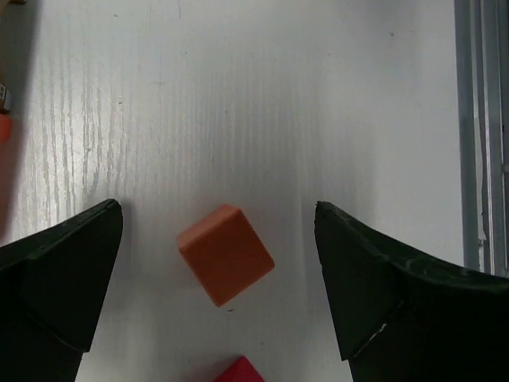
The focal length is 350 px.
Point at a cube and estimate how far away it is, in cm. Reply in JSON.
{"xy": [241, 368], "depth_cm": 16.6}
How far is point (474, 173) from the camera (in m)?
0.20
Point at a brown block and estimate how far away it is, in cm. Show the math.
Position in the image: (223, 251)
Endpoints: (195, 273), (255, 233)
Apparent size = √((255 - 195)² + (273 - 233)²) = 72 px
True size ≈ 2.9 cm
Depth = focal length × true size / apparent size = 350 × 2.9 / 72 = 14.1 cm
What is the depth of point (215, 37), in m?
0.17
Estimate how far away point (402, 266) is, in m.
0.08
